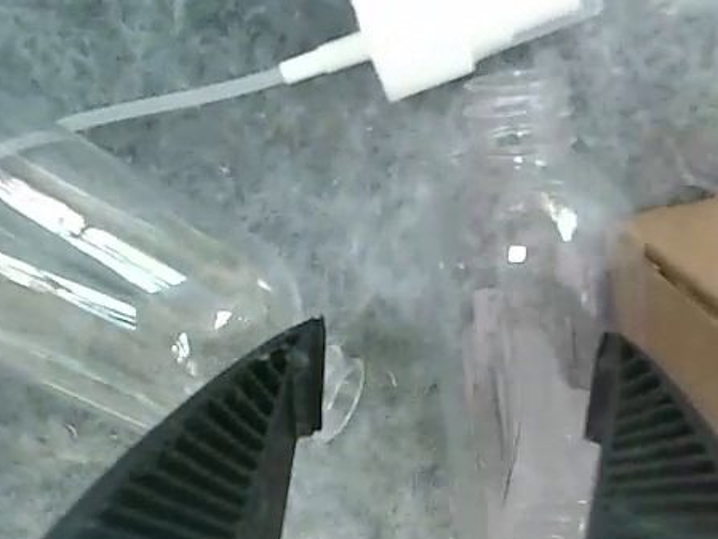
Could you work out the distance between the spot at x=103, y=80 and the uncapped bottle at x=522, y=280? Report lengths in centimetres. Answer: Roughly 9.5 cm in a straight line.
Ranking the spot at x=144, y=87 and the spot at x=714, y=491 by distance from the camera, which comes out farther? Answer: The spot at x=144, y=87, by depth.
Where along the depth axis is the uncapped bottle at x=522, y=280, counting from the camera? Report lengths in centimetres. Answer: About 15.8 cm from the camera.
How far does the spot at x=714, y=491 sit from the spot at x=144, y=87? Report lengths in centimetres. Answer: 12.0 cm or so.
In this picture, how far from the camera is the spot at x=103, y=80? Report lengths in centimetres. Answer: The depth is 14.2 cm.
